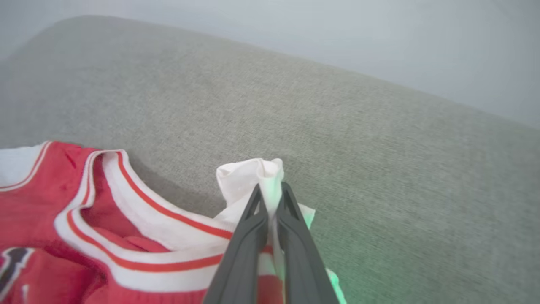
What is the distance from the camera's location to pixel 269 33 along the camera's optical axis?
37.8cm

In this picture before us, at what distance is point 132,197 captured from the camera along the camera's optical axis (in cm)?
14.0

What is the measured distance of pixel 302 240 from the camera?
0.223 feet

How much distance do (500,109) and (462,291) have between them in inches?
13.17

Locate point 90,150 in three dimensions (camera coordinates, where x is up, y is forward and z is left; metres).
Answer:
(0.000, 0.166, 0.145)

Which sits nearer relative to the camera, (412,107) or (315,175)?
(315,175)

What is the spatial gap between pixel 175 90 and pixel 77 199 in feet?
0.405

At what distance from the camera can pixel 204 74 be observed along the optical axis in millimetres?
223

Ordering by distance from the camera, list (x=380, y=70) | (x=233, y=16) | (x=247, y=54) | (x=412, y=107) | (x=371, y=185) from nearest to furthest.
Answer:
(x=371, y=185) → (x=412, y=107) → (x=247, y=54) → (x=380, y=70) → (x=233, y=16)

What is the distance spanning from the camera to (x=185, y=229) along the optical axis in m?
0.124

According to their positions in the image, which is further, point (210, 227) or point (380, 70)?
point (380, 70)

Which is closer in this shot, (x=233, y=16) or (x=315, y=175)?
(x=315, y=175)

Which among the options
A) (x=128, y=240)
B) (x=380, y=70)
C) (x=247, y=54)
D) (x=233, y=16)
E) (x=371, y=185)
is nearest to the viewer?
(x=128, y=240)

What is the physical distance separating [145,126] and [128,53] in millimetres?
137

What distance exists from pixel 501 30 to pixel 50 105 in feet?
1.727

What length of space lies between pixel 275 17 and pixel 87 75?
283 mm

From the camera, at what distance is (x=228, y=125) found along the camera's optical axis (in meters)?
0.183

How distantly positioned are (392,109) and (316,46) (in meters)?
0.223

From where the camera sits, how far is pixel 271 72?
0.220 m

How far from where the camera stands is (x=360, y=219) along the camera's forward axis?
0.450 feet

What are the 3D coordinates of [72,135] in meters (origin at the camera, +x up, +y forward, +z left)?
(0.015, 0.195, 0.189)

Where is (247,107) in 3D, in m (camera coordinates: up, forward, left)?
(0.040, 0.193, 0.020)

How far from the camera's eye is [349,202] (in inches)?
5.64
